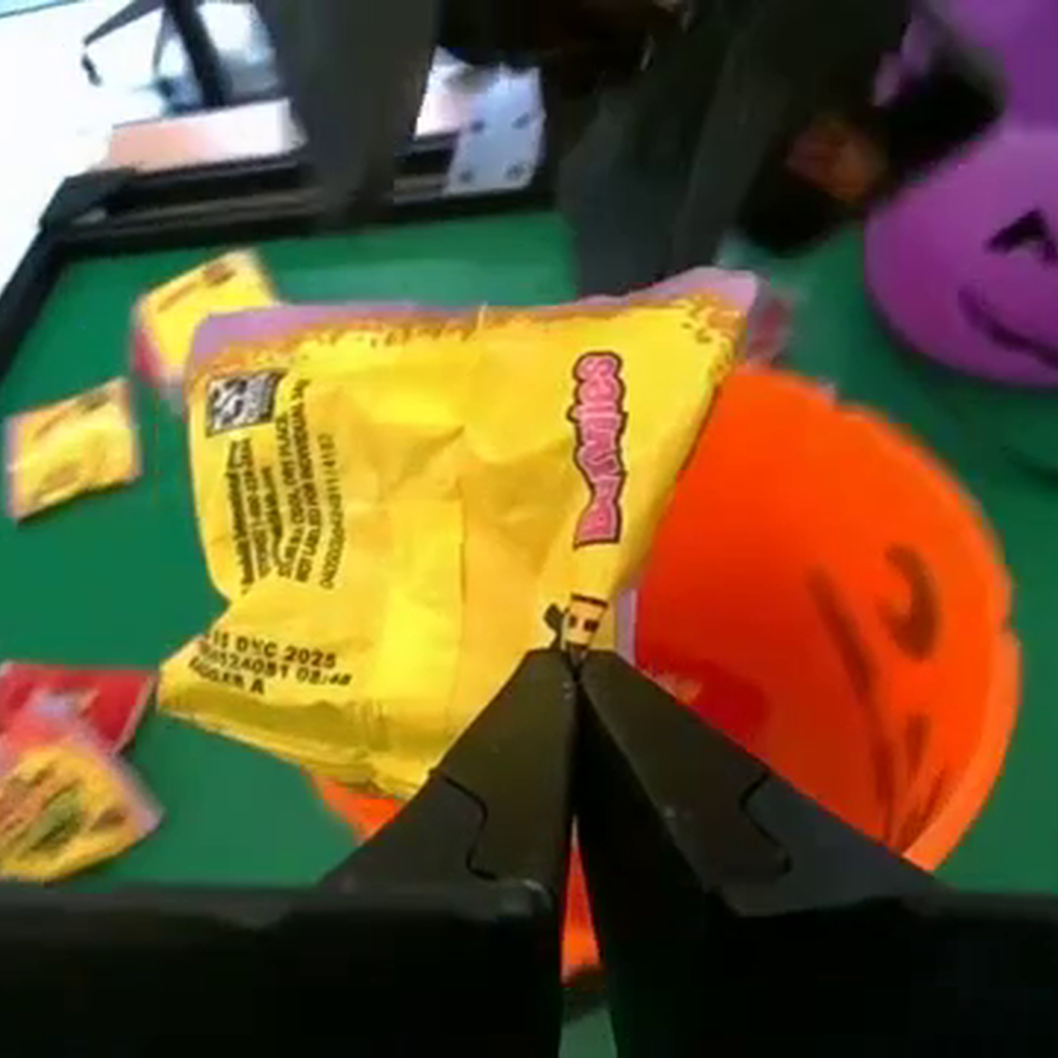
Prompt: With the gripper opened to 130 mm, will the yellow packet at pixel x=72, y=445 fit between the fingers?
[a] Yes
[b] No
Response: [a]

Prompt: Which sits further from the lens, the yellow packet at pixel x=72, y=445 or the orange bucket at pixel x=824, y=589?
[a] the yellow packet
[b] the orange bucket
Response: [a]

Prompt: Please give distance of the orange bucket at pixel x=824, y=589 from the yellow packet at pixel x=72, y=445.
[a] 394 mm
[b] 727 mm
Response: [a]

